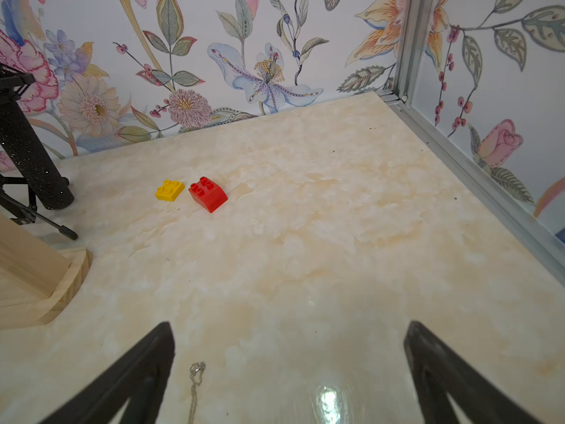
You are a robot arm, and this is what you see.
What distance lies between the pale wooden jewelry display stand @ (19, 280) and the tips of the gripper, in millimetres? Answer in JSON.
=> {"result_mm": 317}
